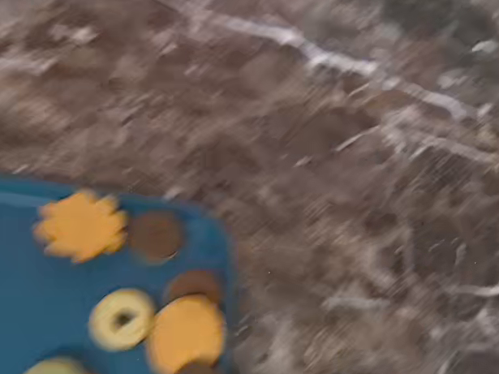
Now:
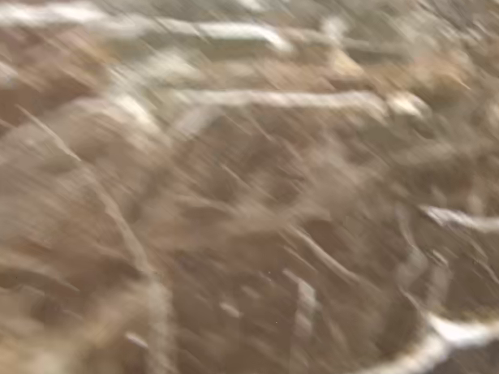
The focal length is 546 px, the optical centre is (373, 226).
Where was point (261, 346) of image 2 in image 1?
[442, 266]
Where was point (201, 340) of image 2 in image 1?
[422, 257]
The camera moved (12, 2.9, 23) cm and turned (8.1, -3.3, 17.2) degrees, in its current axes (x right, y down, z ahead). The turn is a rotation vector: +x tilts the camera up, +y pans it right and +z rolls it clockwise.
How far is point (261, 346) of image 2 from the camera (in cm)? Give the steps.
In image 1: (442, 266)
Lens distortion: small, but non-square pixels can throw off triangulation
Depth ≈ 15.7 cm
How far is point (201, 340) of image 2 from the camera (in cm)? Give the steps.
In image 1: (422, 257)
Lens distortion: small, but non-square pixels can throw off triangulation
Depth ≈ 15.6 cm
